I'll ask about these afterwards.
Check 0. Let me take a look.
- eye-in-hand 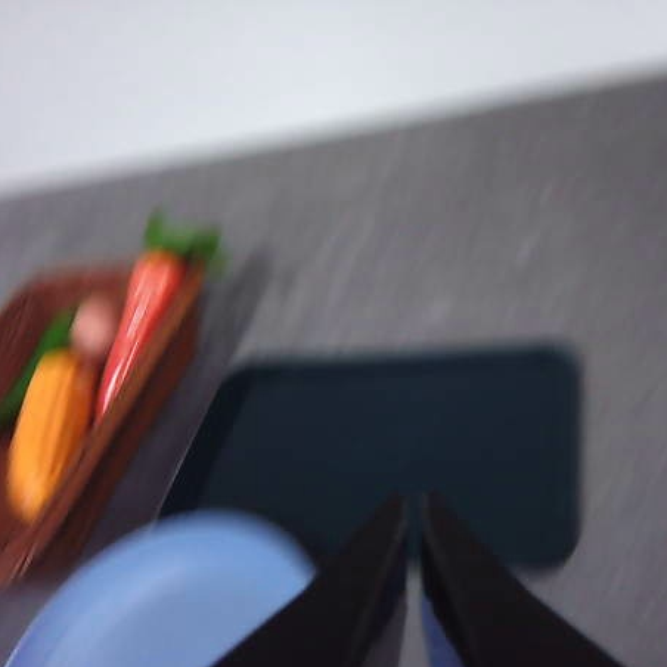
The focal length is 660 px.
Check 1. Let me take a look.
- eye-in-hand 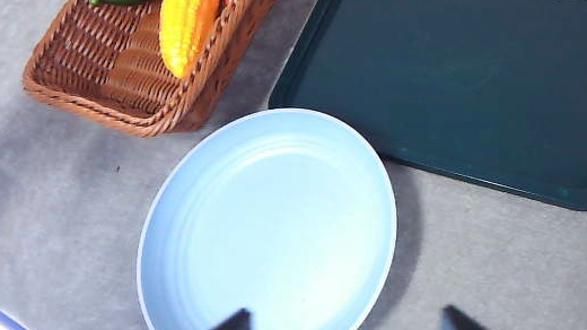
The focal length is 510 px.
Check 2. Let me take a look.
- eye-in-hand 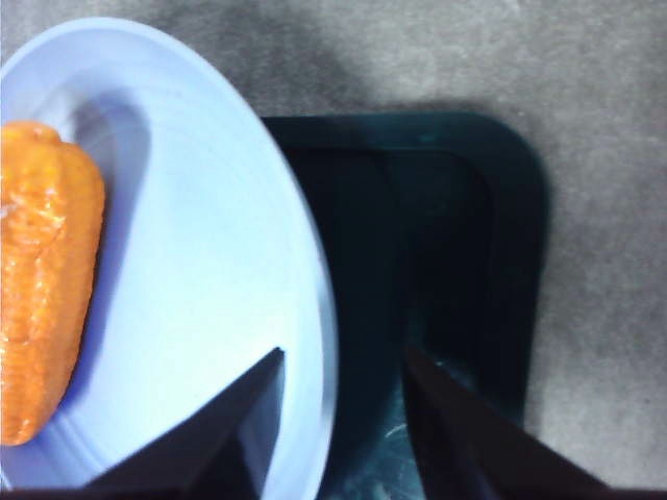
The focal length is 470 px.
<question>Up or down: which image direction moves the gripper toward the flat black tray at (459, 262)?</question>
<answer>up</answer>
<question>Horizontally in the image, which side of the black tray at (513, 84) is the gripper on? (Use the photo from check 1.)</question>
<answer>left</answer>
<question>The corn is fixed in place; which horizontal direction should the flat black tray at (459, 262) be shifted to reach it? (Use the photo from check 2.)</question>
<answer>left</answer>
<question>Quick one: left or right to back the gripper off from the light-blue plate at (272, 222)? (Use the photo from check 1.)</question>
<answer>right</answer>
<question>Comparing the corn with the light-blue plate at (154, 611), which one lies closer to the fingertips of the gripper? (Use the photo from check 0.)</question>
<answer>the light-blue plate</answer>
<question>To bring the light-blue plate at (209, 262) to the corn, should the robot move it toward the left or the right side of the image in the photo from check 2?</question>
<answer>left</answer>
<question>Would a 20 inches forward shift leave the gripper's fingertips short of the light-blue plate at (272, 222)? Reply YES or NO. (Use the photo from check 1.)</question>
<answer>NO</answer>
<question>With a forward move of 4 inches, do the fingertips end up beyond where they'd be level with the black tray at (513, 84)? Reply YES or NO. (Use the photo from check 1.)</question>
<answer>NO</answer>
